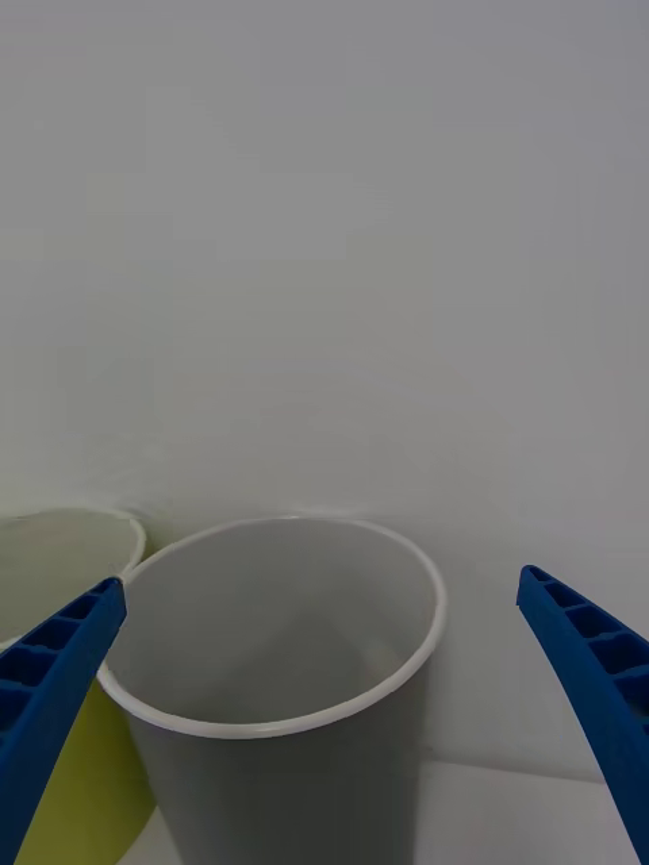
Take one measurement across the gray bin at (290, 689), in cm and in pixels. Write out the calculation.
Physical span ≈ 15.7 cm
Opposite edges: (107, 691), (423, 691)
Span in the image = 423 − 107 = 316 px
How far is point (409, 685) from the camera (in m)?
0.254
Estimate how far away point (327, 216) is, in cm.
34.0
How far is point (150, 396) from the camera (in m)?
0.411
